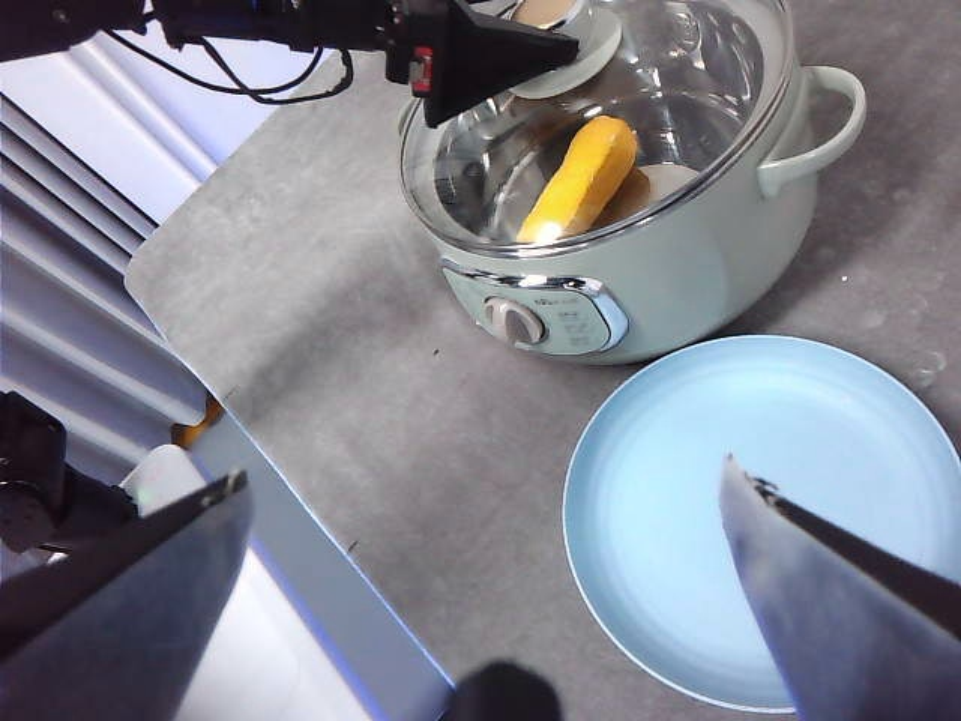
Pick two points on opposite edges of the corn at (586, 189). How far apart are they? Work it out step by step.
Real span ≈ 3.8 cm
Endpoints: (558, 173), (607, 202)
Span in pixels = sqrt((607 - 558)^2 + (202 - 173)^2) = 57 px
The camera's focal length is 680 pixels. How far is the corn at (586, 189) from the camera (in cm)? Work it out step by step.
Depth = focal length * real span / span in pixels = 680 * 3.8 / 57 = 45.3 cm
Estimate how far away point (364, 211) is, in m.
0.670
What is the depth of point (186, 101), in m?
1.365
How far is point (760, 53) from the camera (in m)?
0.366
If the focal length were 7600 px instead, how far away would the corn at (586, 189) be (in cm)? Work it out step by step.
Depth = focal length * real span / span in pixels = 7600 * 3.8 / 57 = 506.7 cm
